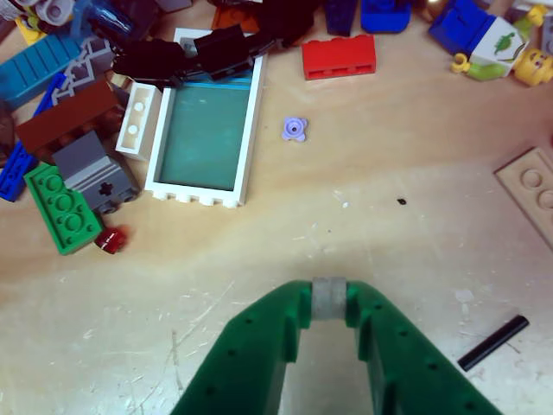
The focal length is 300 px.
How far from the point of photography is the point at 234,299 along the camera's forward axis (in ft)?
0.448

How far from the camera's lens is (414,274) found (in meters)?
0.131

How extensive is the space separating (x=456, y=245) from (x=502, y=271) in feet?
0.069

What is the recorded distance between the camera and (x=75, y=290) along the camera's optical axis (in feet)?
0.475

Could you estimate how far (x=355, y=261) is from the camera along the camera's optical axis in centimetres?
13.5

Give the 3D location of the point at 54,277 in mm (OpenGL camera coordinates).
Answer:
(-108, -32, -147)

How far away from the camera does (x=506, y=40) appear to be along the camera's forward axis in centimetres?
13.2

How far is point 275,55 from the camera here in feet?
0.510

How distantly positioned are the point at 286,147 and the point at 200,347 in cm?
10.1

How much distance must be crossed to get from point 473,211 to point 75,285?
7.42 inches

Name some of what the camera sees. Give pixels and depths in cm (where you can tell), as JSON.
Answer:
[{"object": "green plate", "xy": [54, 207]}, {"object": "grey block", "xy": [93, 169], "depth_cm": 13.8}, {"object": "teal pane", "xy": [207, 130]}, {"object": "red brick", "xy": [338, 57], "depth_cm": 14.4}, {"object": "tan plate", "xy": [528, 181]}, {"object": "tiny lilac stud", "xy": [295, 130]}]

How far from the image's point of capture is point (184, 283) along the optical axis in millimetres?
140

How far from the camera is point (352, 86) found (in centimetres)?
14.9

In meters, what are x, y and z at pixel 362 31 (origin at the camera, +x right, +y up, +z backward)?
(0.044, 0.091, -0.151)

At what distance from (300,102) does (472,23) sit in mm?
85
